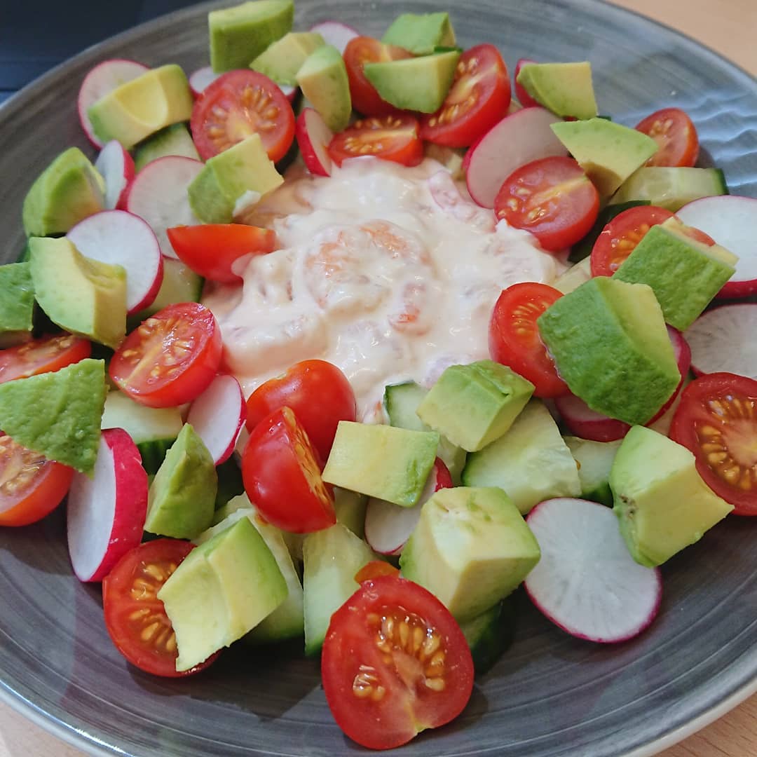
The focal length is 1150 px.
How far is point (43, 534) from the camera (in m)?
0.240
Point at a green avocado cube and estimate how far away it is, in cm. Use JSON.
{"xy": [475, 403], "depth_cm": 22.5}
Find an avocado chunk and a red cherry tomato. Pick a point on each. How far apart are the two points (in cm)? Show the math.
Avocado chunk: at (221, 592), depth ≈ 21.0 cm
Red cherry tomato: at (394, 663), depth ≈ 20.4 cm
Offset in the image plane ≈ 3.4 cm
Depth offset = 21.0 − 20.4 = 0.6 cm
Straight-line distance = √(offset in the image plane² + depth offset²) = √(3.4² + 0.6²) = 3.5 cm
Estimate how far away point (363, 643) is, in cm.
20.4
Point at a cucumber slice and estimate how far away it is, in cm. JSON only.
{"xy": [671, 186], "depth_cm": 27.0}
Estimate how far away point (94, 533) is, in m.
0.230
